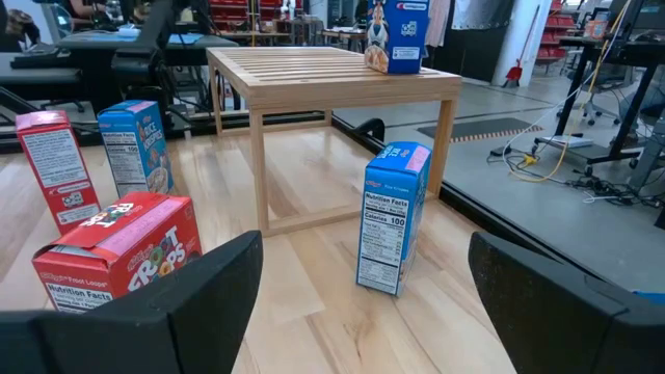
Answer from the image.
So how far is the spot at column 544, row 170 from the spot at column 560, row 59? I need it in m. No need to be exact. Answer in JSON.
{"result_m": 3.6}
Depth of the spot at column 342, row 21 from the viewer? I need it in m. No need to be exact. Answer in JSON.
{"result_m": 4.5}
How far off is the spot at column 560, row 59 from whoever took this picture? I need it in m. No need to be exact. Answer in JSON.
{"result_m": 5.6}
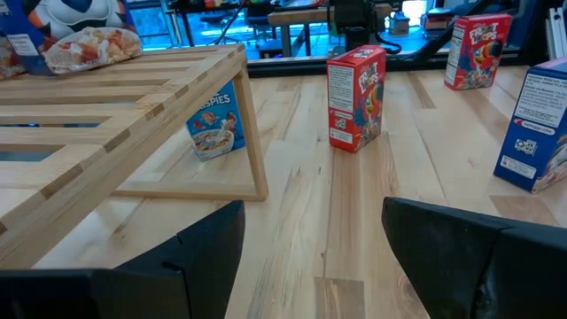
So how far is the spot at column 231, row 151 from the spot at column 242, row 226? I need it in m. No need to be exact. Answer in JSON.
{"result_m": 0.3}
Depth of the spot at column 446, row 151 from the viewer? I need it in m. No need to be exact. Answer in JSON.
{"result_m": 0.4}
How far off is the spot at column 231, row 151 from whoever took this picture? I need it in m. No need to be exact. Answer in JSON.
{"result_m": 0.4}
